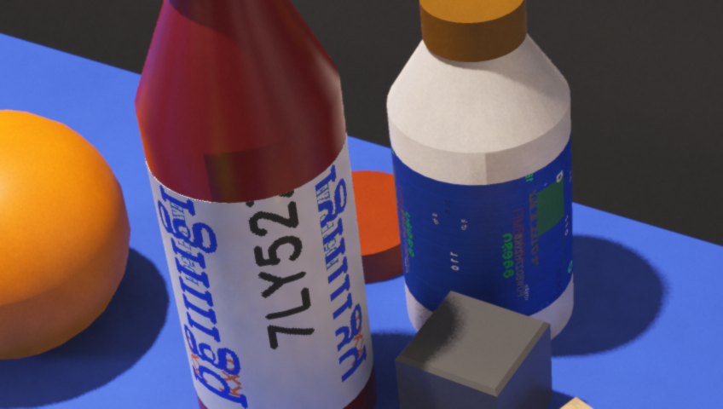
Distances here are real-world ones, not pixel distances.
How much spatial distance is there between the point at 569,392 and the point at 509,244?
5.1 centimetres

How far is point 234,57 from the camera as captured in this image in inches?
16.32

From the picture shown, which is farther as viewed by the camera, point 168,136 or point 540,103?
point 540,103

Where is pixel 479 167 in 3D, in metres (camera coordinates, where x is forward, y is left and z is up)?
(0.473, -0.034, 0.011)

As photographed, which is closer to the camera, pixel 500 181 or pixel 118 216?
pixel 500 181

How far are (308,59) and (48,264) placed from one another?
12.0 cm

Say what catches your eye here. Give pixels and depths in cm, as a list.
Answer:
- block (476,360): 47.3 cm

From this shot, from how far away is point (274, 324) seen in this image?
1.503 ft

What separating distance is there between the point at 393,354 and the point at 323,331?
64mm

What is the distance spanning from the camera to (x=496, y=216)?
484mm

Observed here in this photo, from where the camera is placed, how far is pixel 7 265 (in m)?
0.49

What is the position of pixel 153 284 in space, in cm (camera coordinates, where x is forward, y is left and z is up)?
(56.3, 7.0, -2.7)

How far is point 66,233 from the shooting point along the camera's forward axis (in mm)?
500

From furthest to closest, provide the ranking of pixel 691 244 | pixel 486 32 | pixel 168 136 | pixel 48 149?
pixel 691 244, pixel 48 149, pixel 486 32, pixel 168 136

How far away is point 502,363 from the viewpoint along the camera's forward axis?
1.545 feet

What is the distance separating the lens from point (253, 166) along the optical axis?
1.392 ft

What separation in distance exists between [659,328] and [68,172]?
0.19 m

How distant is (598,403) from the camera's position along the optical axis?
50.1cm
